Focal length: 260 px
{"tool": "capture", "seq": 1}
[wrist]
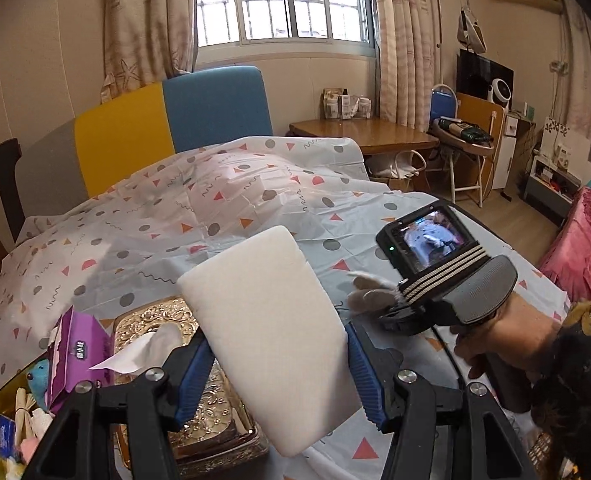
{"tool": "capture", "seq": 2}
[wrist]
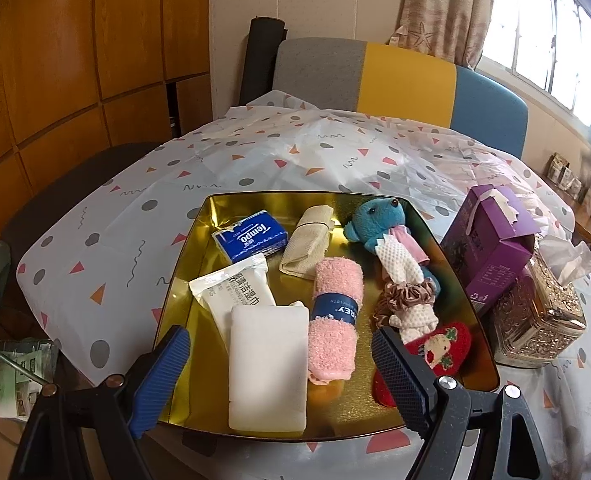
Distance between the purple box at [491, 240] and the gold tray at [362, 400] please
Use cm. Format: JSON {"answer_cm": 19.0}
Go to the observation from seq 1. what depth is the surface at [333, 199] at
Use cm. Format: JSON {"answer_cm": 58.2}
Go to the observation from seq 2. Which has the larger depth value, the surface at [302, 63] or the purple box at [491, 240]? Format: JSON {"answer": "surface at [302, 63]"}
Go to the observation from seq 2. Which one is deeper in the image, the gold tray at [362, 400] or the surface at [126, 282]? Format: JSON {"answer": "surface at [126, 282]"}
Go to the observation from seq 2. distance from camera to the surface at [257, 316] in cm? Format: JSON {"answer_cm": 17.7}
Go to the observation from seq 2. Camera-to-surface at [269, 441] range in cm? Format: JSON {"answer_cm": 11.4}
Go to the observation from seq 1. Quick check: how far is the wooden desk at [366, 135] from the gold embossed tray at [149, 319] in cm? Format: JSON {"answer_cm": 102.2}
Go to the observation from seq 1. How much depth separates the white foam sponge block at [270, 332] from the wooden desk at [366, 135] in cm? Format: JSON {"answer_cm": 88.1}
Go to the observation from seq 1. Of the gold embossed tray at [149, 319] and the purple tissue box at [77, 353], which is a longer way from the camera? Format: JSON {"answer": "gold embossed tray"}
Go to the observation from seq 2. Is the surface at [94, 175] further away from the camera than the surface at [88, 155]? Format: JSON {"answer": false}
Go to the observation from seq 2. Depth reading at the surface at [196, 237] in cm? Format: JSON {"answer_cm": 27.0}
